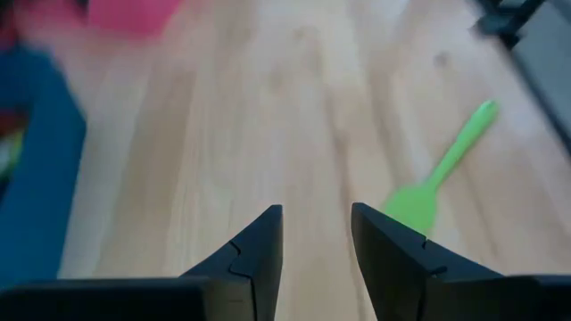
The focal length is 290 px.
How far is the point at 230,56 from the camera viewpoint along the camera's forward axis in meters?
0.328

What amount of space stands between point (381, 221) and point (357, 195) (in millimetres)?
160

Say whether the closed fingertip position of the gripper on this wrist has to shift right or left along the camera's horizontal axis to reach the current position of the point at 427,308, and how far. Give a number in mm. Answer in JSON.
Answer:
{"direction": "right", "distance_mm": 18}

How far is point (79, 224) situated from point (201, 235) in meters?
0.095

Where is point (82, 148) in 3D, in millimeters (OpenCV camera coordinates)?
(-183, -14, 255)

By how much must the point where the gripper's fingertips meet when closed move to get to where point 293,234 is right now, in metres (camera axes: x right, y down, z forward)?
(-0.006, 0.036, 0.115)

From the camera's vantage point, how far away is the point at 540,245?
22.8cm

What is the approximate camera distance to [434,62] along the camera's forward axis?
0.343 m

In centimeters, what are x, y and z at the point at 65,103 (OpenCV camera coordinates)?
(-18.1, -4.9, 23.2)

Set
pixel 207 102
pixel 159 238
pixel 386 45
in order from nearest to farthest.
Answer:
1. pixel 159 238
2. pixel 207 102
3. pixel 386 45

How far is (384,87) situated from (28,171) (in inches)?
12.36

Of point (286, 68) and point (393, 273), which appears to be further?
point (286, 68)

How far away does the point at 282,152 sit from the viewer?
0.264m

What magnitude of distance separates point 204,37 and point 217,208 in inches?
8.66

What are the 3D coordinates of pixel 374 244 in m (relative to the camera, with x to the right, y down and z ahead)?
(0.025, 0.024, 0.084)

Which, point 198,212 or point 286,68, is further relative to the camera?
point 286,68

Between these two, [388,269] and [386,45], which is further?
[386,45]

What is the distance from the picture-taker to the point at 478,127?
0.285m

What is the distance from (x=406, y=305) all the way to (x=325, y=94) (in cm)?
26.0

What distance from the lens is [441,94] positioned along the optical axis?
314 millimetres

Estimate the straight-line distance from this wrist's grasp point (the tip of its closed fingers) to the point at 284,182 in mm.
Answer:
139

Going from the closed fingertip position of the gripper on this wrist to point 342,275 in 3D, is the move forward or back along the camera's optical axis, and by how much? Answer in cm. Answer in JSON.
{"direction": "forward", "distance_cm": 10.0}

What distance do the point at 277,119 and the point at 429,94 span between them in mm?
171

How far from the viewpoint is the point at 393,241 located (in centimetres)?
7.3

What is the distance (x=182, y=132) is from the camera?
270 millimetres

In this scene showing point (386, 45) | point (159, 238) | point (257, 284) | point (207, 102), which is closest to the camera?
point (257, 284)

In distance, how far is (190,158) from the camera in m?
0.256
